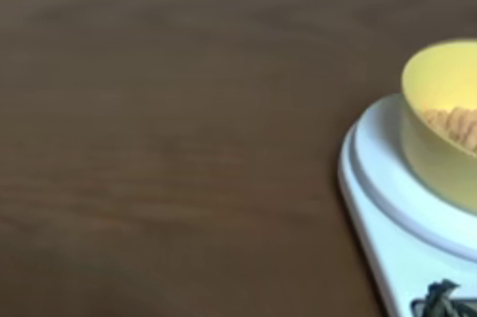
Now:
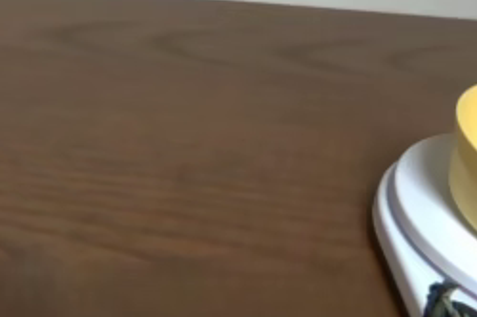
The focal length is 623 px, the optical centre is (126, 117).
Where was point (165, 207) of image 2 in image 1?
[154, 176]
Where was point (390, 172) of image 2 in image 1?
[352, 131]
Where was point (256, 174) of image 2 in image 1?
[235, 139]
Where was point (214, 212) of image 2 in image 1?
[198, 178]
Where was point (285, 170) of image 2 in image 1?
[261, 134]
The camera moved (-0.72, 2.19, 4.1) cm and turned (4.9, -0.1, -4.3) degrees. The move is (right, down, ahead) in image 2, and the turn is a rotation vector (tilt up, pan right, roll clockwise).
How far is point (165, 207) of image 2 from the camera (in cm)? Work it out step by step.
Match in image 1: (154, 176)
Lens distortion: small
With the camera's turn undone = (154, 176) rotated by (-4.9, 0.1, 4.3) degrees = (149, 232)
Disparity in y = 232 - 207 = 25 px
Pixels from centre = 232 - 117 = 115 px
Depth = (focal length * move down - pixels from centre * move ahead) / disparity = (623 * 2.19 - 115 * 4.1) / 25 = (1364.37 - 471.5) / 25 = 892.87 / 25 = 35.7 cm
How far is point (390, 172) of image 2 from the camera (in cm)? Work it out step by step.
Match in image 1: (352, 131)
Lens distortion: small
With the camera's turn undone = (352, 131) rotated by (-4.9, 0.1, 4.3) degrees = (351, 202)
Disparity in x = 351 - 390 = -39 px
Pixels from centre = 351 - 126 = 225 px
Depth = (focal length * move right - pixels from centre * move ahead) / disparity = (623 * (-0.72) - 225 * 4.1) / (-39) = (-448.56 - 922.5) / (-39) = -1371.06 / (-39) = 35.2 cm
